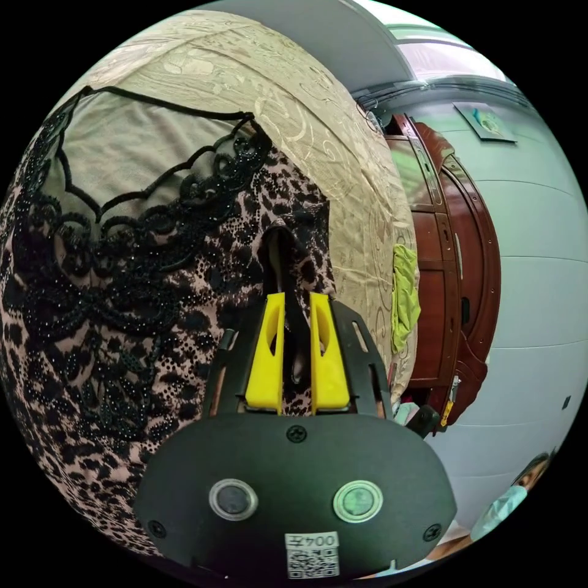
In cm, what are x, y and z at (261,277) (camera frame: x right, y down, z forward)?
(-4.1, -2.5, 20.1)

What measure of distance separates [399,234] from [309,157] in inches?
30.56

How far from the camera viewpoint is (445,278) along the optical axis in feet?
2.699

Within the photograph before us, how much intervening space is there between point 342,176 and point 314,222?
23.9cm

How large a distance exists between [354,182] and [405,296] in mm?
592

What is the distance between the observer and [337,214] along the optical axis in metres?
0.341

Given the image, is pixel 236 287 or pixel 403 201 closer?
pixel 236 287

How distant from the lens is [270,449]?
4.1cm

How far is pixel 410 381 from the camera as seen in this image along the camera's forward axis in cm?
88.2

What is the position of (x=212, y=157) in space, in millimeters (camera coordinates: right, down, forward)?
(-92, -154, 137)

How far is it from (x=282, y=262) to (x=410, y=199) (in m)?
1.233

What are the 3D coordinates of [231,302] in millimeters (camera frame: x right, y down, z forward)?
(-66, 4, 169)

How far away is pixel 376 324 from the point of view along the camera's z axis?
0.542 meters

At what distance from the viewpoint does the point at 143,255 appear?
0.106 meters

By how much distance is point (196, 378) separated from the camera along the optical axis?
137 millimetres

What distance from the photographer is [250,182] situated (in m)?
0.180

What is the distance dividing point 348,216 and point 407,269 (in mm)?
567

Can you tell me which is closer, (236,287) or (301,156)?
(236,287)

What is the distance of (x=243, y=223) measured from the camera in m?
0.178

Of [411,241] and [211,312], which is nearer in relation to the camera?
[211,312]

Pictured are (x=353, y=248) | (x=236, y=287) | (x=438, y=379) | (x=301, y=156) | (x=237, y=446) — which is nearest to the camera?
(x=237, y=446)

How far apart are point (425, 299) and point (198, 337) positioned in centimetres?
113.7

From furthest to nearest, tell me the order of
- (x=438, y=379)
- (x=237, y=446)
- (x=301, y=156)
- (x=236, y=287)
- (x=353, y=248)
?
(x=438, y=379) > (x=353, y=248) > (x=301, y=156) > (x=236, y=287) > (x=237, y=446)
